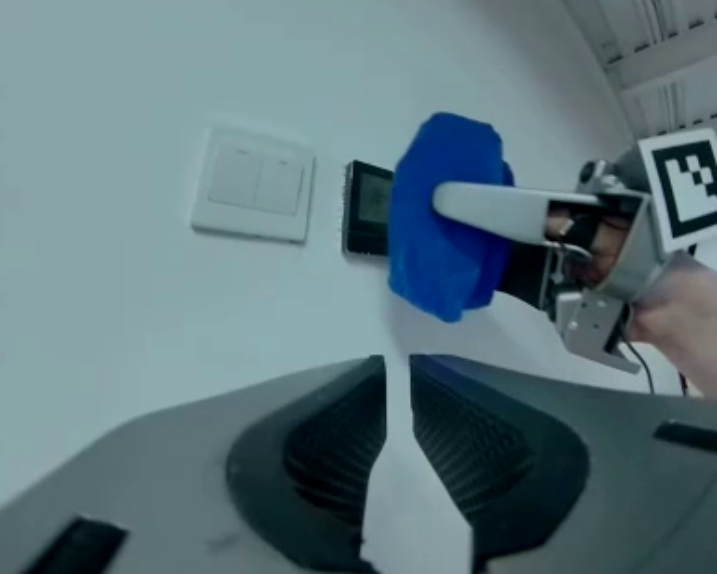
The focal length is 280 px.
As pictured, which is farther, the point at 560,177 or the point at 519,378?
the point at 560,177

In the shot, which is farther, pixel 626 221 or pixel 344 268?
pixel 344 268

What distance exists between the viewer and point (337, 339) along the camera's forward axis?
0.250 metres

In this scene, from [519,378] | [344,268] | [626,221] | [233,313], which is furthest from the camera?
[344,268]

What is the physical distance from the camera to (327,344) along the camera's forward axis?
24.6 centimetres

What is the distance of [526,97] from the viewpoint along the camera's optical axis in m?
0.493

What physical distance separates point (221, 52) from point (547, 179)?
62.8 centimetres

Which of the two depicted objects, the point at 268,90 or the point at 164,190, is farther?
the point at 268,90

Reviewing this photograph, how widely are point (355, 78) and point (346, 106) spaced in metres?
0.045

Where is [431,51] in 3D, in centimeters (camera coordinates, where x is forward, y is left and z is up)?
(32.7, -10.9, 36.5)

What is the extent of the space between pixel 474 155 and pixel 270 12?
0.871ft

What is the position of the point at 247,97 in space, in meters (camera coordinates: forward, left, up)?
(0.204, 0.103, 0.160)

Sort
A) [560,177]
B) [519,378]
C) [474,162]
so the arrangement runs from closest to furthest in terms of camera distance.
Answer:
[519,378] < [474,162] < [560,177]

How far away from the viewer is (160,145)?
0.573 ft

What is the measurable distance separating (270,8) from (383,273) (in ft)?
1.022

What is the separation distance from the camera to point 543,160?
19.58 inches

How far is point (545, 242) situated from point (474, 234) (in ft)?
0.176

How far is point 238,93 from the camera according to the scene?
199mm

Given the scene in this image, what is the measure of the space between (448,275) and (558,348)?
41.5cm

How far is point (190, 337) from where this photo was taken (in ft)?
0.637

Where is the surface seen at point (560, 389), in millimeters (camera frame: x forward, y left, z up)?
(69, -55, -32)

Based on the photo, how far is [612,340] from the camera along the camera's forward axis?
0.473 feet

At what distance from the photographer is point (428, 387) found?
103 millimetres
